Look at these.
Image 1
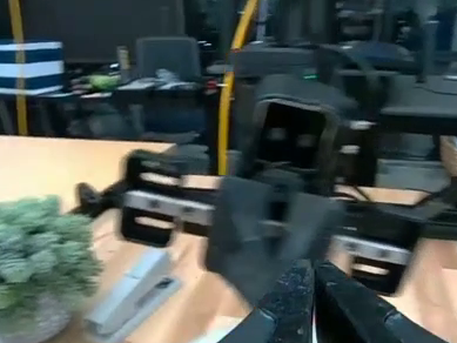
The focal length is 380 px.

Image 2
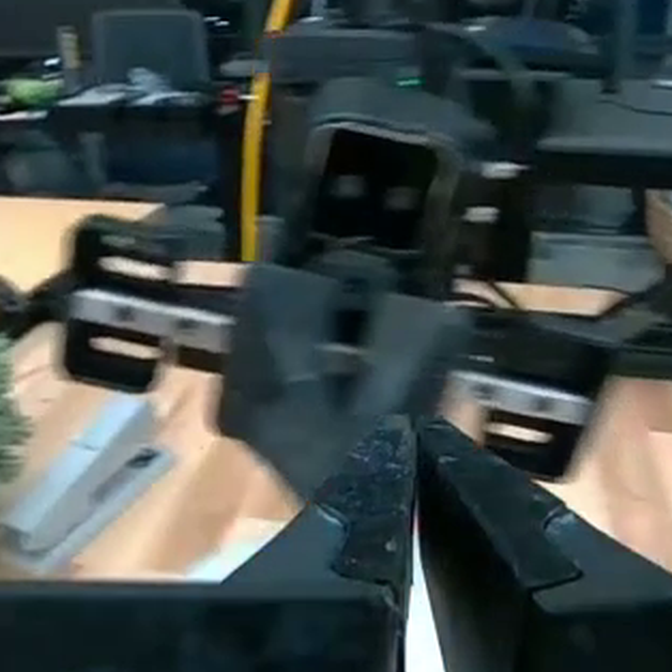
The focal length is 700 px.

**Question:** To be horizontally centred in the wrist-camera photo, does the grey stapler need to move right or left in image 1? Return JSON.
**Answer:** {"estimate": "right"}

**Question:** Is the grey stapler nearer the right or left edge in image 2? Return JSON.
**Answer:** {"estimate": "left"}

